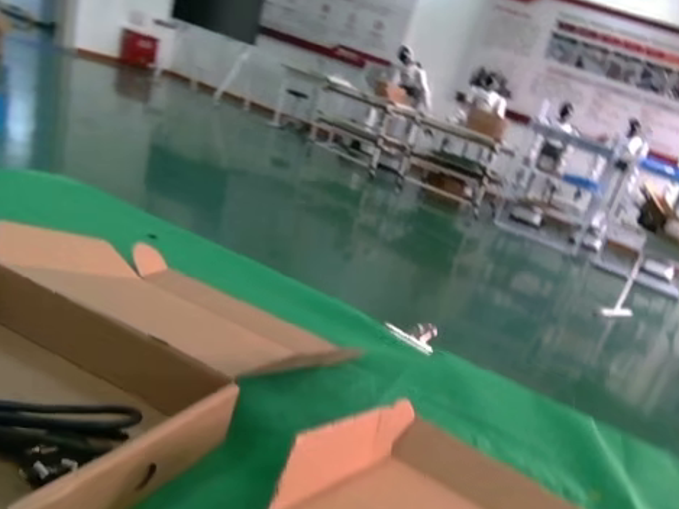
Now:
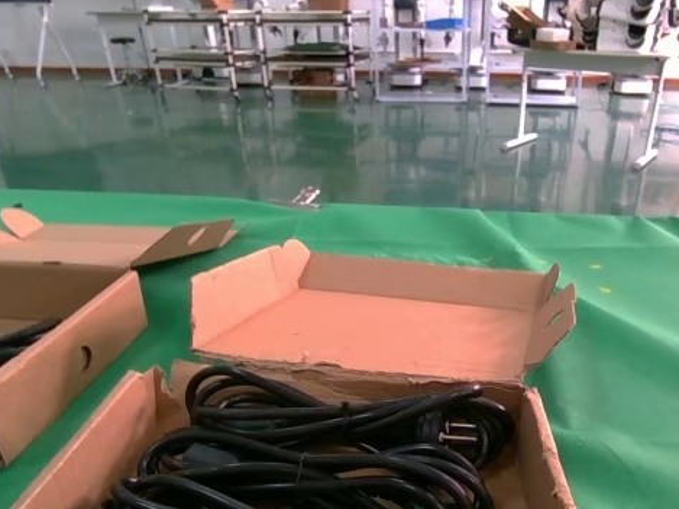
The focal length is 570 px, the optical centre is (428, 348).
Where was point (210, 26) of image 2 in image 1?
[374, 110]
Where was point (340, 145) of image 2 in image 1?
[444, 249]
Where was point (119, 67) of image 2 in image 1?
[284, 113]
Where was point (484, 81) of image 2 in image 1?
[598, 244]
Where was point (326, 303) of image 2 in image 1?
[416, 493]
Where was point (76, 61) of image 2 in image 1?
[251, 95]
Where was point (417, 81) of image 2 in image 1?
[536, 221]
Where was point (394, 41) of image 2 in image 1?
[528, 179]
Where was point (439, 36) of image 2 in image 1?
[570, 190]
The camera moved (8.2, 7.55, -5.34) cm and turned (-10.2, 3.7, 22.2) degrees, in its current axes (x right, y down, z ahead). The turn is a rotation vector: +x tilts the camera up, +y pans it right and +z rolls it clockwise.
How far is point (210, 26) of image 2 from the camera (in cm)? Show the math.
Match in image 1: (374, 110)
Lens distortion: small
Without the rotation = (374, 110) rotated by (10.2, -3.7, -22.2) degrees = (214, 29)
Disparity in x = 214 - 210 = 4 px, too small to triangulate
Estimated depth: about 532.7 cm
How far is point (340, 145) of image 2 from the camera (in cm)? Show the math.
Match in image 1: (444, 249)
Lens distortion: small
Without the rotation = (444, 249) rotated by (10.2, -3.7, -22.2) degrees = (347, 151)
Disparity in x = 347 - 340 = 7 px, too small to triangulate
Estimated depth: about 390.3 cm
